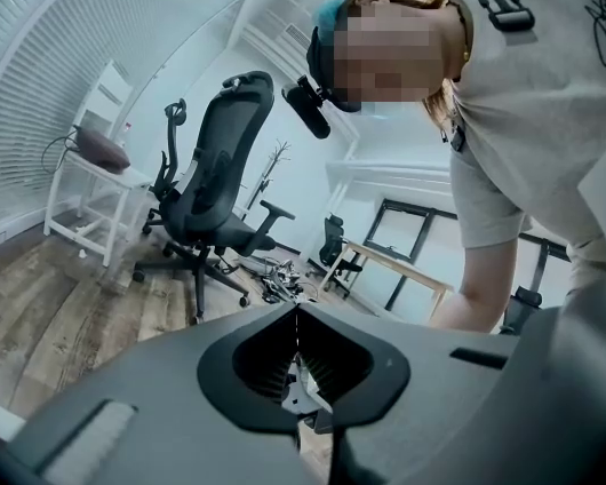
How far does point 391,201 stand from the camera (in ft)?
9.56

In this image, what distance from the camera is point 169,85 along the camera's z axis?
111.5 centimetres

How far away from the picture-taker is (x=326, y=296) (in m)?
2.06

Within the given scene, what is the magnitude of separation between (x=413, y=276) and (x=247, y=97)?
184.3 cm

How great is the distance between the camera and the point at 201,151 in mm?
573

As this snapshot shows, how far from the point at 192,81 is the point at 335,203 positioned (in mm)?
3196

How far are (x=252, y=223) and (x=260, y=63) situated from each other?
9.219 ft

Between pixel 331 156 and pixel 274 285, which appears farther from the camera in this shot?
pixel 331 156

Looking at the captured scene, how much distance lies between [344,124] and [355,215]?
1849mm

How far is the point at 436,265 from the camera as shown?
2144 mm

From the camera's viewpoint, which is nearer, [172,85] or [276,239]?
[172,85]

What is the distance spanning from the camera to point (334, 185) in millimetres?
3688

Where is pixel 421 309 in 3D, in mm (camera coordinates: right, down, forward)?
(1686, 1009, 2188)

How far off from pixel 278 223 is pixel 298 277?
75.96 inches

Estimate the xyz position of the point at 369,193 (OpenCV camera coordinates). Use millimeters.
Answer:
(1299, -915, 3110)

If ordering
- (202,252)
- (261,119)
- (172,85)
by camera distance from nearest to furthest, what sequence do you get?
1. (261,119)
2. (202,252)
3. (172,85)

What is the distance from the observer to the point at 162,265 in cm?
72.2

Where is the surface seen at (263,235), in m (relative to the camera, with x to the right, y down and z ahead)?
(-0.177, -0.032, 0.762)

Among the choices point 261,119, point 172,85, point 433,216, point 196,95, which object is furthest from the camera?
point 433,216

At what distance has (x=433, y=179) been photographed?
6.227 ft

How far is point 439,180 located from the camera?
1844mm

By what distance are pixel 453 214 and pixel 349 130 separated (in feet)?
8.14
